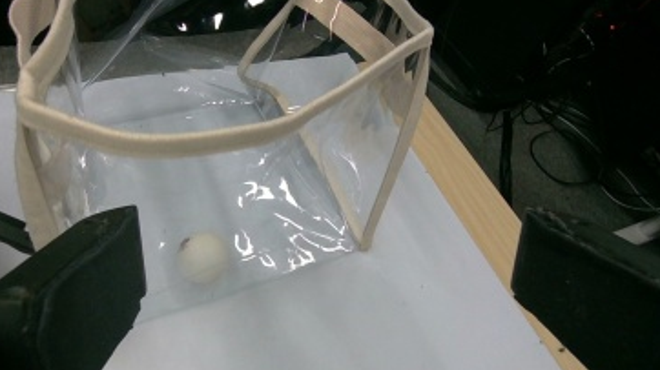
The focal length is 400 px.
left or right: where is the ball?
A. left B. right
A
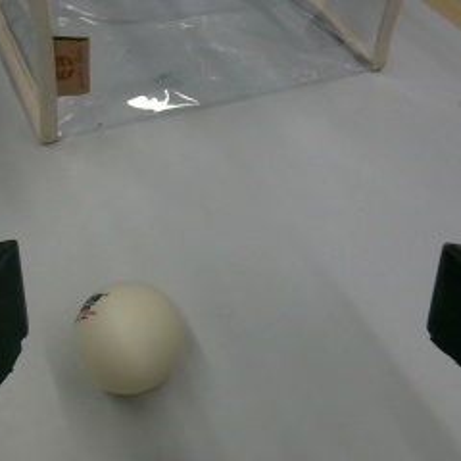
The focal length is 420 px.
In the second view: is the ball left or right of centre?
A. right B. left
B
